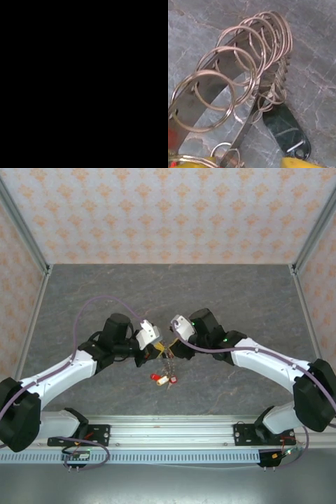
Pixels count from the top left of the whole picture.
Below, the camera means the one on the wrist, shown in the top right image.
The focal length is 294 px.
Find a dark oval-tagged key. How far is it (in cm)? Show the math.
Location: (289, 132)
Endpoints: (276, 141), (301, 126)
Span in pixels = sqrt((301 - 276)^2 + (141 - 126)^2) = 29 px
Physical span ≈ 2.2 cm
Distance = focal length * physical span / span in pixels = 294 * 2.2 / 29 = 22.3 cm
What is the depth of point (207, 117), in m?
0.234
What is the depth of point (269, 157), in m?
0.216
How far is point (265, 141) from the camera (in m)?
0.221
